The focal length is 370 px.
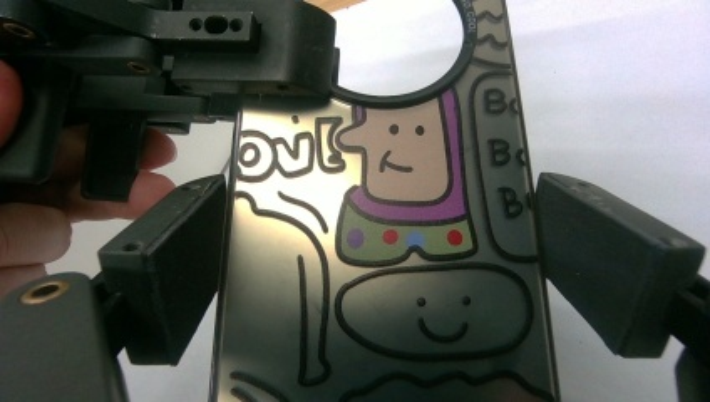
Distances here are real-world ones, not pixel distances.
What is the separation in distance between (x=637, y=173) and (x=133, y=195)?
188mm

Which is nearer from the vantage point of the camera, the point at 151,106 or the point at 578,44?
the point at 151,106

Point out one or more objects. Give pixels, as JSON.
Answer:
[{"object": "see-through phone case", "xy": [402, 168]}]

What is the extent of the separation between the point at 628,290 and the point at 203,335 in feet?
0.78

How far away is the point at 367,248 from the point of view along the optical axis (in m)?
0.09

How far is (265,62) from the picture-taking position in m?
0.09

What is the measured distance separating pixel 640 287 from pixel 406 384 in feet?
0.16

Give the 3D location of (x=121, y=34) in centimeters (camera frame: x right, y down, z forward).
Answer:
(-5.5, -3.9, 8.6)

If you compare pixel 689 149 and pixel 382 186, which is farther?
pixel 689 149

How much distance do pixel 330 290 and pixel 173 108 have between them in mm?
85

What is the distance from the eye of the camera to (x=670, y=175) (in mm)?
137

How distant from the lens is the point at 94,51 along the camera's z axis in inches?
3.34

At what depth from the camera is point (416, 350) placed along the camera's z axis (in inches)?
3.16

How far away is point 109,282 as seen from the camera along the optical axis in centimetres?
6.4

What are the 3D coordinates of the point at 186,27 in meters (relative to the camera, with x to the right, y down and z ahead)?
(-0.040, -0.042, 0.087)

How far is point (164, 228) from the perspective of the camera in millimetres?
69

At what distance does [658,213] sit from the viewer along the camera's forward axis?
13.2 centimetres

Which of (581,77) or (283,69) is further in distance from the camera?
(581,77)
